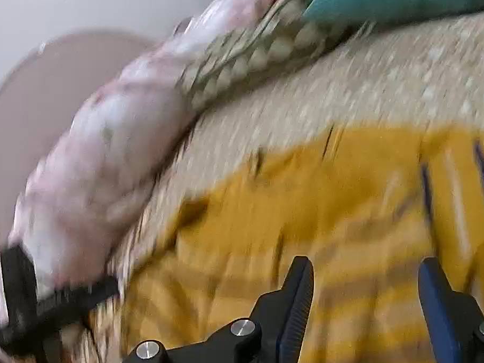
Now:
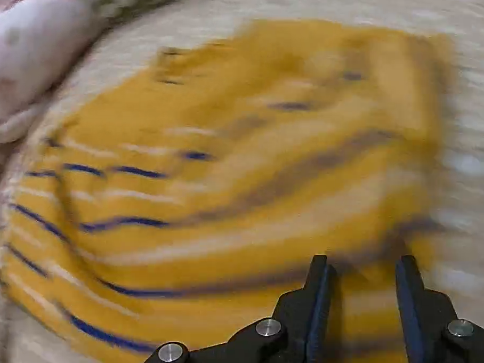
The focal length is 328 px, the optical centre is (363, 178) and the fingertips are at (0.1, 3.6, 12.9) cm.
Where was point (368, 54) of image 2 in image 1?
[436, 168]
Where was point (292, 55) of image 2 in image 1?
[367, 175]
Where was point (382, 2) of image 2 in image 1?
[447, 85]
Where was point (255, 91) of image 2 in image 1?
[338, 215]
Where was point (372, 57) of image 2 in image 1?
[440, 171]
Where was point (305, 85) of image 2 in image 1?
[380, 210]
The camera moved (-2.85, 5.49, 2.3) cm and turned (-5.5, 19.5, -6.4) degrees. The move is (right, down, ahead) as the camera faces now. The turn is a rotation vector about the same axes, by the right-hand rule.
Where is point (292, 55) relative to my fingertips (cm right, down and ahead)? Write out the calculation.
Same point in image 1: (367, 175)
Lens distortion: too large to triangulate
Estimated depth: about 22.0 cm
Right of the camera: about -5.1 cm
Down from the camera: about -8.9 cm
Offset = (right, down, depth) - fingertips = (-5.1, -8.9, 22.0) - (0.1, 3.6, 12.9) = (-5.2, -12.5, 9.1) cm
Between the fingers? no
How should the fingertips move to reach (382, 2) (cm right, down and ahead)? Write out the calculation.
Same point in image 1: (447, 85)
Lens distortion: too large to triangulate
Estimated depth: about 28.5 cm
Right of the camera: about 1.9 cm
Down from the camera: about -17.1 cm
Offset = (right, down, depth) - fingertips = (1.9, -17.1, 28.5) - (0.1, 3.6, 12.9) = (1.8, -20.7, 15.6) cm
Between the fingers? no
